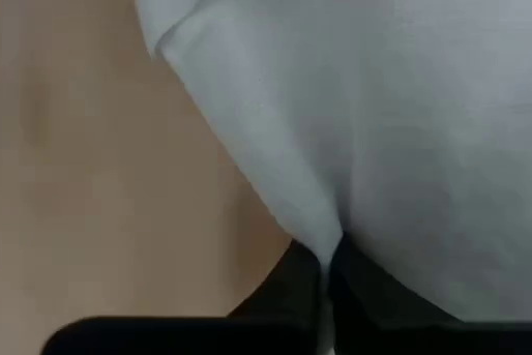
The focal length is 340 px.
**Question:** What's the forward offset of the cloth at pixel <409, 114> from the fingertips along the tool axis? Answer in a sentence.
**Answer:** It's 0.3 inches.

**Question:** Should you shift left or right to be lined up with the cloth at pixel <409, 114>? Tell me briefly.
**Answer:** Looks like right.

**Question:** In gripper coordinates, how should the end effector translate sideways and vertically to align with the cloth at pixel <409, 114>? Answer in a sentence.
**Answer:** It's 1.1 inches right and 1.6 inches up.

